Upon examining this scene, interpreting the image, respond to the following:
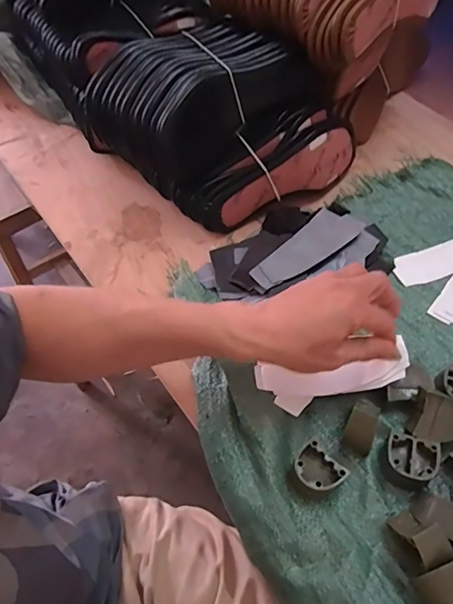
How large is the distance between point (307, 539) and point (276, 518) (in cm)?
3.0

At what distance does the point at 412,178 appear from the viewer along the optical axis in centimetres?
58.6

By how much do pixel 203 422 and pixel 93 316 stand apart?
0.146 m

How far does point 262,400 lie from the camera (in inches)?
16.13

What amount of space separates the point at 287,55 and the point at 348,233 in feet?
0.738

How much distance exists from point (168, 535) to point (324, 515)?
0.178m

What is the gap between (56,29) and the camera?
1.999ft

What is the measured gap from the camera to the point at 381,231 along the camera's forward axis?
54.0 centimetres

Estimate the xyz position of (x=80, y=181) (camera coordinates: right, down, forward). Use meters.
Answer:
(-0.209, -0.170, 0.656)

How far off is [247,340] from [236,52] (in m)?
0.396

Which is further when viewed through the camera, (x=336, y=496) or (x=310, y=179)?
(x=310, y=179)

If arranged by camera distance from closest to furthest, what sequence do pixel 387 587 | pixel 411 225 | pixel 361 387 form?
pixel 387 587 < pixel 361 387 < pixel 411 225

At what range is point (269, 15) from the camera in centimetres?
54.9

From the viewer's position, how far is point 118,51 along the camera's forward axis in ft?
1.808

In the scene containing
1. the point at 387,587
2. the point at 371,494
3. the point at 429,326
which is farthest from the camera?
the point at 429,326

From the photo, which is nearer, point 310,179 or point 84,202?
point 310,179

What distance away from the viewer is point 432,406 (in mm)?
382

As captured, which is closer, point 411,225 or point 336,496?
point 336,496

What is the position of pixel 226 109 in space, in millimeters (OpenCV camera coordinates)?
(0, -225, 541)

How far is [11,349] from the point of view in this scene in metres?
0.325

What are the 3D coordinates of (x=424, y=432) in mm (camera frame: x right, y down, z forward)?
(178, 118, 380)

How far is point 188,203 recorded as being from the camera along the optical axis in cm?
55.9

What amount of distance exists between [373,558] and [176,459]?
880mm
